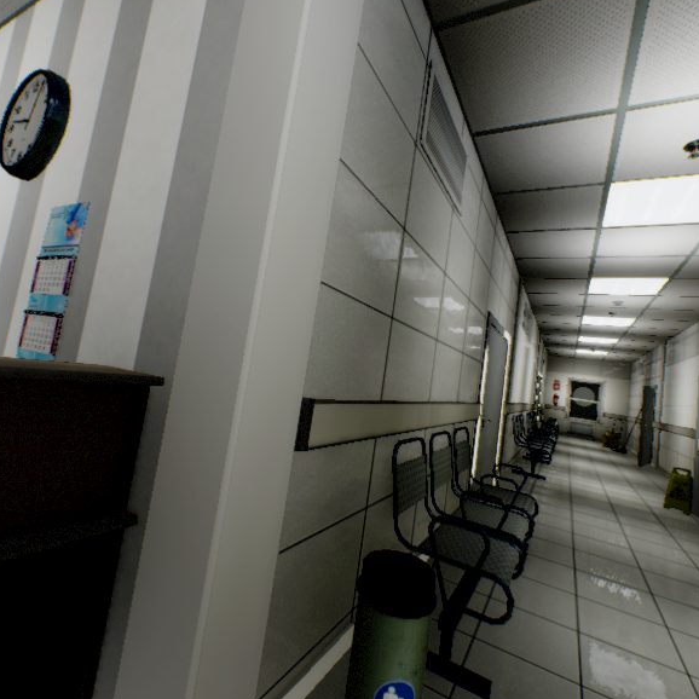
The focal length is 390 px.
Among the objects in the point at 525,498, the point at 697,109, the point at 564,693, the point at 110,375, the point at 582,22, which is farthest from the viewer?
the point at 525,498

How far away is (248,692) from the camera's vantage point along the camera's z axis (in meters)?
1.27

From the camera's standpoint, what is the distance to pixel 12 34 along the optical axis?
2.51 meters

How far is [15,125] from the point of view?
2111mm

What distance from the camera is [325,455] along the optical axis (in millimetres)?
1593

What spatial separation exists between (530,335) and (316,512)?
861cm

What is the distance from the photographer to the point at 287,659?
150cm

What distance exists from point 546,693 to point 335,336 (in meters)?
1.88

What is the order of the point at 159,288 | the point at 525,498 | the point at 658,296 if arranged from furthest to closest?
the point at 658,296
the point at 525,498
the point at 159,288

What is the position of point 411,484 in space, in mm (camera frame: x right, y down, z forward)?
(369, 793, 2315)

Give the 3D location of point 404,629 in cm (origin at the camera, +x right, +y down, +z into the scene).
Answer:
(18, 90, 128)

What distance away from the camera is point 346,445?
1.74 m

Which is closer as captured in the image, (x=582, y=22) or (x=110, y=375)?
(x=110, y=375)

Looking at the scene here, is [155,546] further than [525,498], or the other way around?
[525,498]

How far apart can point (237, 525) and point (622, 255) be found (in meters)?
5.64

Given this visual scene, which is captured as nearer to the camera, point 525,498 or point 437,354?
point 437,354

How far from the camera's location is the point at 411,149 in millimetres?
2048

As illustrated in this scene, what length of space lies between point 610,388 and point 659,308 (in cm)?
1004

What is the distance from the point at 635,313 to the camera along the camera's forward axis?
302 inches

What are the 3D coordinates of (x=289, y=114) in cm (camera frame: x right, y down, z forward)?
(-18, -72, 116)

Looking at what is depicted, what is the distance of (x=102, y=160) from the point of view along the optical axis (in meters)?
1.72

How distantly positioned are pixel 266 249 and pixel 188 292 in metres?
0.37

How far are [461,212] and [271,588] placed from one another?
269 cm
